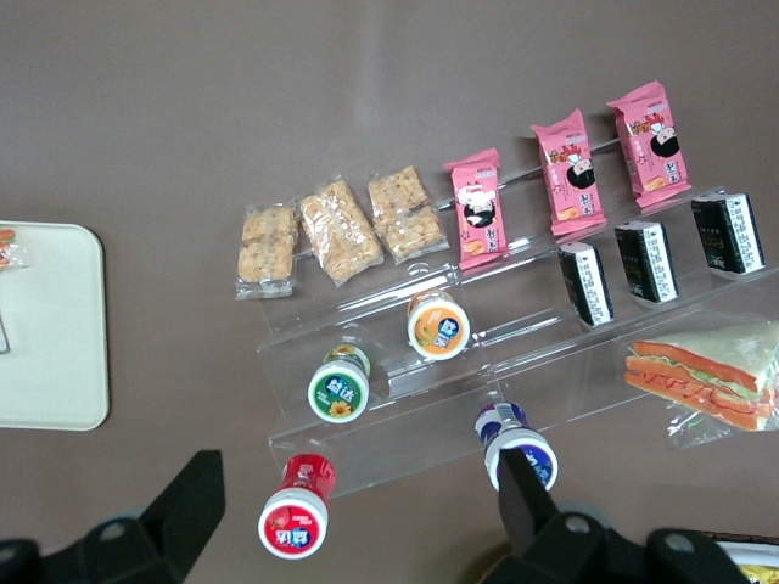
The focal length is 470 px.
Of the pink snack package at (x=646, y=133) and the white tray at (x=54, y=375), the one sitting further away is the white tray.
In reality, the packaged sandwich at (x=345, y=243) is 0.07 metres wide.
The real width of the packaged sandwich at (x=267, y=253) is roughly 0.06 metres.
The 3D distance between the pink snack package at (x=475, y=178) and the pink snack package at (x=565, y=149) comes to 0.10 metres.
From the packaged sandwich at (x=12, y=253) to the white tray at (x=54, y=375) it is 0.16 metres.
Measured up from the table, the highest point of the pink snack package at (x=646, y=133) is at 0.07 metres.
